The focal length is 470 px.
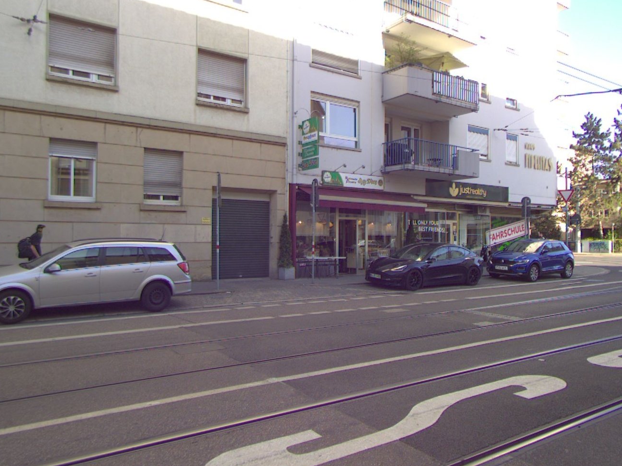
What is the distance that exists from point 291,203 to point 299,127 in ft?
8.58

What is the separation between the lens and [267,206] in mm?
16550

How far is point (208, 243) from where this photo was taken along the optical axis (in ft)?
49.6

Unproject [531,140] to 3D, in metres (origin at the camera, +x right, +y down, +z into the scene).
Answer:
(11.80, -4.75, 25.28)

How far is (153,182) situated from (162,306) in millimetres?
5127

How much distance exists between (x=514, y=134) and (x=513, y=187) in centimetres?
269

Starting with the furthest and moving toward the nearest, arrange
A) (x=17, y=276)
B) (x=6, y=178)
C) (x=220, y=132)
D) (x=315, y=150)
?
(x=315, y=150) > (x=220, y=132) > (x=6, y=178) > (x=17, y=276)

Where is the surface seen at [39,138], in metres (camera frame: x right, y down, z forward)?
(-7.16, -2.39, 12.37)

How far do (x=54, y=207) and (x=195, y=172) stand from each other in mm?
4095

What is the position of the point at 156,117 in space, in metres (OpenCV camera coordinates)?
(-4.60, -3.31, 13.97)

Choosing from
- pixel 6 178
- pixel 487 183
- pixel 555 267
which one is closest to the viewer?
pixel 6 178

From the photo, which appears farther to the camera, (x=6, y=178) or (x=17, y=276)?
(x=6, y=178)

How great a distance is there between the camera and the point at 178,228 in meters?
14.5

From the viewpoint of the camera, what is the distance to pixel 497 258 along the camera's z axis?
18.4 metres

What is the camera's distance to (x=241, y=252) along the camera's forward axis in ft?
52.7

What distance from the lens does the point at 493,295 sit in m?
11.9

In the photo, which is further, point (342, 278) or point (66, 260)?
point (342, 278)

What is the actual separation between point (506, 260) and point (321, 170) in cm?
779

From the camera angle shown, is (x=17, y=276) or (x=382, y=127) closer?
(x=17, y=276)

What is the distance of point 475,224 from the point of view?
2540cm

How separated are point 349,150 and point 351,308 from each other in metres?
9.93

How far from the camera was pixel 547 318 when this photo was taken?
843 cm

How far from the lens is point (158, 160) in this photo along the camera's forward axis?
14.3m
